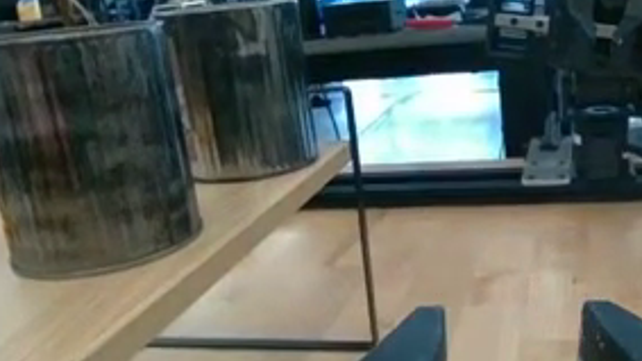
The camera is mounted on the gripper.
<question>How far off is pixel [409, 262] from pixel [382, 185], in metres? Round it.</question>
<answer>0.18 meters.</answer>
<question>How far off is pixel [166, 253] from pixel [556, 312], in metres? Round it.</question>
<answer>0.31 meters.</answer>
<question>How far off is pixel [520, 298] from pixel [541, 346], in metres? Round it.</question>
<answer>0.07 meters.</answer>
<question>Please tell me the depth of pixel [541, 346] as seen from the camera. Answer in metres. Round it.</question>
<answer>0.47 meters.</answer>
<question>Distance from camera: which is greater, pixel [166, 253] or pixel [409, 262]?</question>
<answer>Pixel [409, 262].</answer>
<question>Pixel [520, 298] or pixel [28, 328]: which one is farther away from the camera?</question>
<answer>Pixel [520, 298].</answer>
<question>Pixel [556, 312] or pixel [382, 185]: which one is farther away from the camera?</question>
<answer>Pixel [382, 185].</answer>
